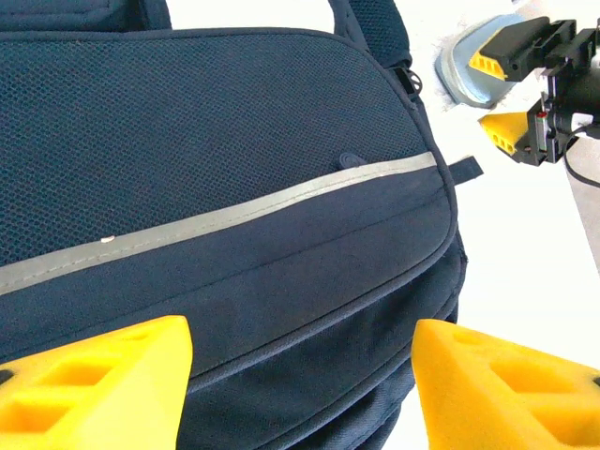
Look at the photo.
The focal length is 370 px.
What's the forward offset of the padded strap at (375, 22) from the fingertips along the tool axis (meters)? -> About 0.257 meters, forward only.
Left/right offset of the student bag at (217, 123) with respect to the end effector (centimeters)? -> It comes to 4.3 centimeters to the left.
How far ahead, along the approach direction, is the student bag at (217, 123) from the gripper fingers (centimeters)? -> I'd say 11.0 centimeters.
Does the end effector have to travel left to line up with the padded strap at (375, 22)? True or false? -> false
